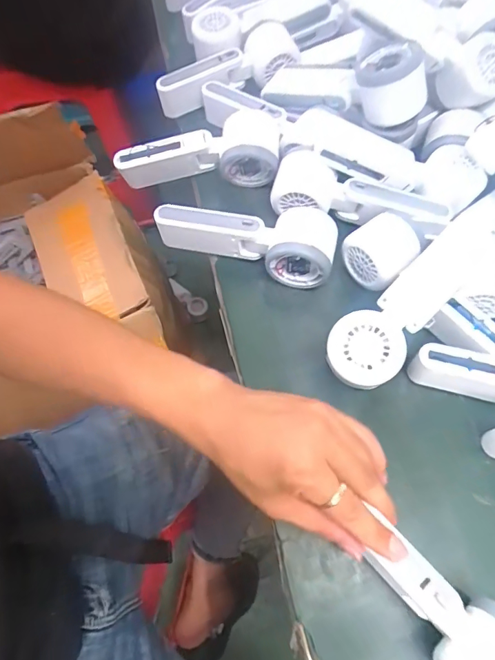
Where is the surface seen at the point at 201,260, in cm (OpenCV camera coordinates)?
(-12.5, -19.1, 117.4)

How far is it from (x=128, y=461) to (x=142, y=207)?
2.709ft

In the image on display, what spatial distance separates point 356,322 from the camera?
0.334 metres

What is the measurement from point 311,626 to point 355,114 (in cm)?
44.8

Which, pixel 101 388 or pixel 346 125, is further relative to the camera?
pixel 346 125

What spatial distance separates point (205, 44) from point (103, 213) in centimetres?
30.5

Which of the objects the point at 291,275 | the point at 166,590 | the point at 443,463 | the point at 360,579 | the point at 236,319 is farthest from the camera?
the point at 166,590

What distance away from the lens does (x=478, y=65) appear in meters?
0.395

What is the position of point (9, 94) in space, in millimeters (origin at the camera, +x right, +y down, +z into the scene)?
(-465, -463, 845)

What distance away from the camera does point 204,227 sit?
0.395 metres

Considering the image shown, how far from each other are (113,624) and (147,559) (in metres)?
0.074

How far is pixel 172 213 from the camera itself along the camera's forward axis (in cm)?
40.5

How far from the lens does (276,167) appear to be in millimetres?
432

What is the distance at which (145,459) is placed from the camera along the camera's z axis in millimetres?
490

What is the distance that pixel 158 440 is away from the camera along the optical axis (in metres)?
0.488

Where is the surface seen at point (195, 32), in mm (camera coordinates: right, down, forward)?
(-59, -335, 485)

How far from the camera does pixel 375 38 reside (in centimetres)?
40.9

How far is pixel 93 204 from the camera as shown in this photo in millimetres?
687

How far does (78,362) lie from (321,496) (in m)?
0.202

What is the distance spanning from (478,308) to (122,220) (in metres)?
0.554

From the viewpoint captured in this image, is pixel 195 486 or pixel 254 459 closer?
pixel 254 459

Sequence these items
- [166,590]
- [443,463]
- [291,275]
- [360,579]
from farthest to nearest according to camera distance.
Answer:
[166,590]
[291,275]
[443,463]
[360,579]

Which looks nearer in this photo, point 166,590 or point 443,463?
point 443,463
